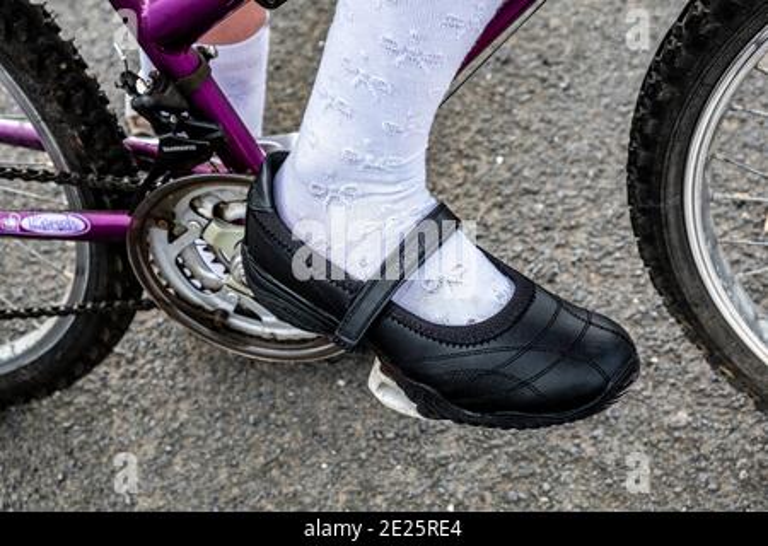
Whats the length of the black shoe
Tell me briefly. Somewhere around 0.236 meters.
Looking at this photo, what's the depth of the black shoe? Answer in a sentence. The black shoe sits about 1.087 meters away.
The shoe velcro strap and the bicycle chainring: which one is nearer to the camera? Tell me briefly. The shoe velcro strap, I think.
